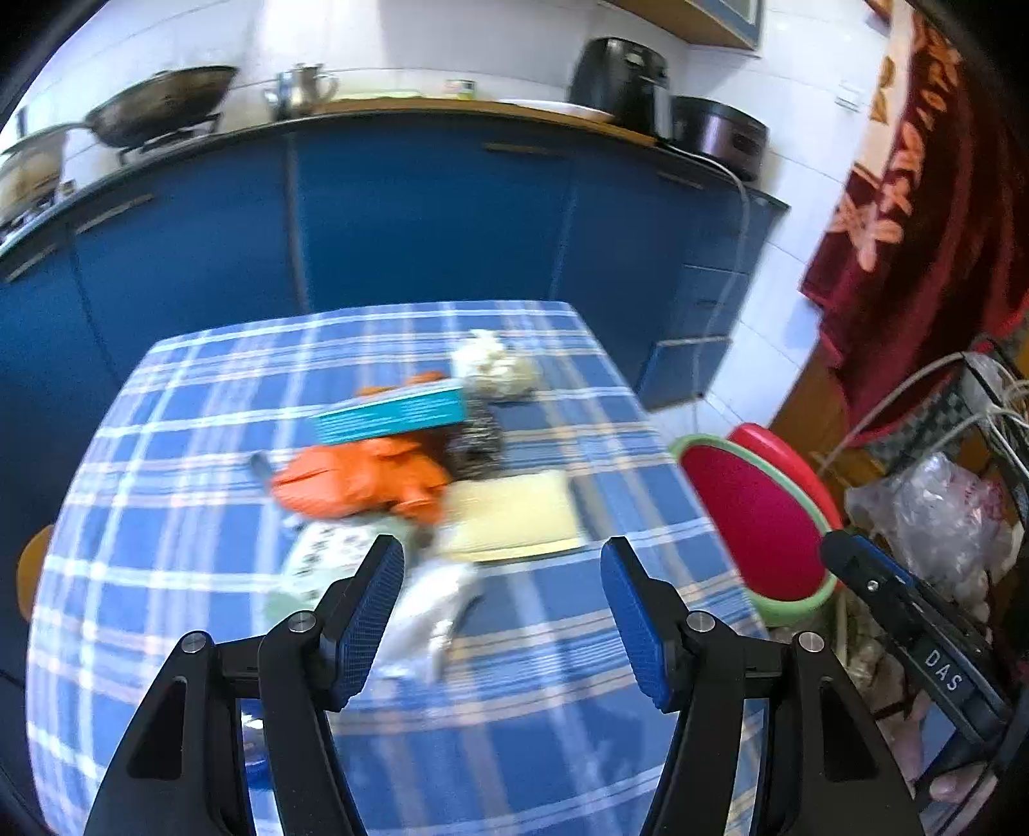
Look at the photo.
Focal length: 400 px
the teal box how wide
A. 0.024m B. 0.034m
A.
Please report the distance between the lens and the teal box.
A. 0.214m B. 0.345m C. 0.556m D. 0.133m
A.
